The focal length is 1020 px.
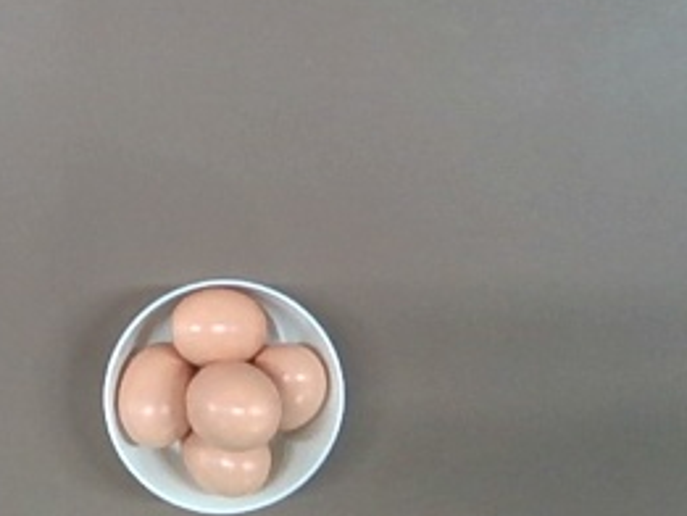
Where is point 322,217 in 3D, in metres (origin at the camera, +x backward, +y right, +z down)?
(-0.559, -0.013, -0.023)

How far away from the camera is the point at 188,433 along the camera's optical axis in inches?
20.40

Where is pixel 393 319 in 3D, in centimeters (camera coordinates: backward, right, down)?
(-57.4, 2.5, 3.3)

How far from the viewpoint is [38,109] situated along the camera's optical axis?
20.48 inches

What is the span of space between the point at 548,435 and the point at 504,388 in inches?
1.47

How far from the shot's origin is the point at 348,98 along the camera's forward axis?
1.811 ft

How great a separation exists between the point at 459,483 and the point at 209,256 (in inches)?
7.44

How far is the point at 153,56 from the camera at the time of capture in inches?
20.80

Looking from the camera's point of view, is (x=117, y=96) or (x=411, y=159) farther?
(x=411, y=159)

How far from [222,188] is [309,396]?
11.9 centimetres

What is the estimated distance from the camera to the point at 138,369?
0.504 metres

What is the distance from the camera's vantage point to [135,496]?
561 millimetres

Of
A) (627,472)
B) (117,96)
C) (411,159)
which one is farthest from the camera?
(627,472)

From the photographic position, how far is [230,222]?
1.802ft

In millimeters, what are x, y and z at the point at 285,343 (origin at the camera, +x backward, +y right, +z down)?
(-530, -31, 43)

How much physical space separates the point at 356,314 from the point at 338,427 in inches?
2.67

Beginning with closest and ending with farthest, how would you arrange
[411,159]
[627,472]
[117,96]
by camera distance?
[117,96] → [411,159] → [627,472]

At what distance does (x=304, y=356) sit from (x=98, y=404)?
0.394ft

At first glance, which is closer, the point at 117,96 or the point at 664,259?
the point at 117,96

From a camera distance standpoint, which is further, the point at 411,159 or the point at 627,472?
the point at 627,472

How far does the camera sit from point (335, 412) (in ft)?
1.743

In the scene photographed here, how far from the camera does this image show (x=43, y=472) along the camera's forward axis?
1.801ft

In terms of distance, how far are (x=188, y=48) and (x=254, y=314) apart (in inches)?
5.71
